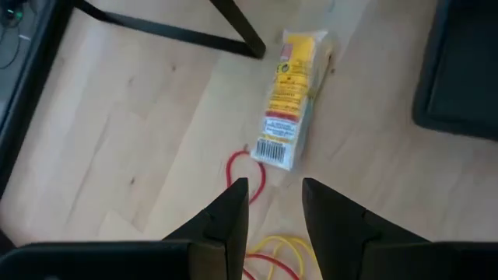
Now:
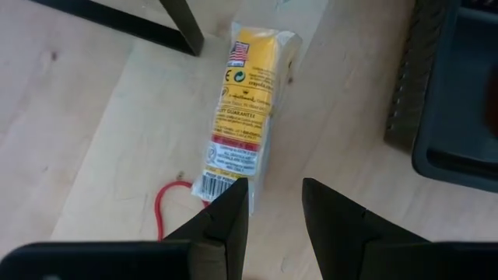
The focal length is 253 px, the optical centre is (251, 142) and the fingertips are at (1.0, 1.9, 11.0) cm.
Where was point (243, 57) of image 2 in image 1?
[288, 54]
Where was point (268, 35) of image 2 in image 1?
[307, 36]
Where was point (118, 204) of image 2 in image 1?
[203, 166]
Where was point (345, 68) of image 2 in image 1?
[383, 56]
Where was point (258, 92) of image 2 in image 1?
[298, 78]
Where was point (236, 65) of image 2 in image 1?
[283, 60]
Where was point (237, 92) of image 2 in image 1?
[283, 79]
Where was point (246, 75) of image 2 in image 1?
[289, 66]
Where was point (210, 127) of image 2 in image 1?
[265, 107]
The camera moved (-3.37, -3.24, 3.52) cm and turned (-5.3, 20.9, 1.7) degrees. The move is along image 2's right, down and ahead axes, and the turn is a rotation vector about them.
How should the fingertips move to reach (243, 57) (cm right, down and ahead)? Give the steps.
Match in image 1: (288, 54)
Lens distortion: small
Corrected for the turn = (288, 54) rotated by (5.3, -20.9, -1.7) degrees = (191, 25)
Disparity in x = 191 - 243 = -52 px
Pixels from centre = 191 - 251 = -60 px
Depth = (focal length * move right - pixels from centre * move ahead) / disparity = (253 * (-3.37) - (-60) * 3.52) / (-52) = (-852.61 - (-211.2)) / (-52) = -641.41 / (-52) = 12.3 cm
Right of the camera = (x - centre x) * depth / focal length = (243 - 251) * 12.3 / 253 = -0.4 cm
Down from the camera = (y - centre y) * depth / focal length = (57 - 142) * 12.3 / 253 = -4.1 cm
Offset = (right, down, depth) - fingertips = (-0.4, -4.1, 12.3) - (1.0, 1.9, 11.0) = (-1.4, -6.0, 1.3) cm
Between the fingers? no
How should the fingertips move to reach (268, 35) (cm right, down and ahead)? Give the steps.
Match in image 1: (307, 36)
Lens distortion: small
Corrected for the turn = (307, 36) rotated by (5.3, -20.9, -1.7) degrees = (210, 8)
Disparity in x = 210 - 268 = -58 px
Pixels from centre = 210 - 251 = -41 px
Depth = (focal length * move right - pixels from centre * move ahead) / disparity = (253 * (-3.37) - (-41) * 3.52) / (-58) = (-852.61 - (-144.32)) / (-58) = -708.29 / (-58) = 12.2 cm
Right of the camera = (x - centre x) * depth / focal length = (268 - 251) * 12.2 / 253 = 0.8 cm
Down from the camera = (y - centre y) * depth / focal length = (35 - 142) * 12.2 / 253 = -5.2 cm
Offset = (right, down, depth) - fingertips = (0.8, -5.2, 12.2) - (1.0, 1.9, 11.0) = (-0.2, -7.1, 1.2) cm
Between the fingers? no
